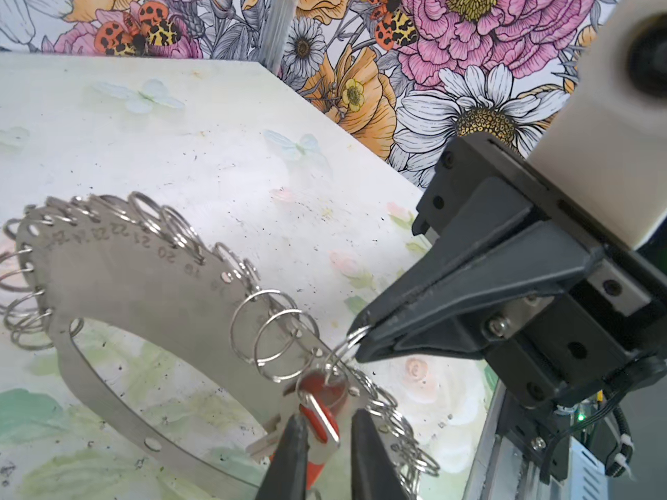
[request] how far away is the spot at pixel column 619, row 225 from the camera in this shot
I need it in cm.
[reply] 12.6 centimeters
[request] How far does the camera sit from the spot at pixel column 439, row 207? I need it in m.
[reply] 0.173 meters
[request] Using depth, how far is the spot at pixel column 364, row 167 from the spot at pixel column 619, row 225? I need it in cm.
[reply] 52.8 centimeters
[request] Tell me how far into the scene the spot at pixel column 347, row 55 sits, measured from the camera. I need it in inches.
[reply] 29.2 inches
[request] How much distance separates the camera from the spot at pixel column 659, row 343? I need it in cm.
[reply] 12.0 centimeters
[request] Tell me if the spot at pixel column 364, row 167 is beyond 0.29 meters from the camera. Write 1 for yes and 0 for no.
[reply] 1
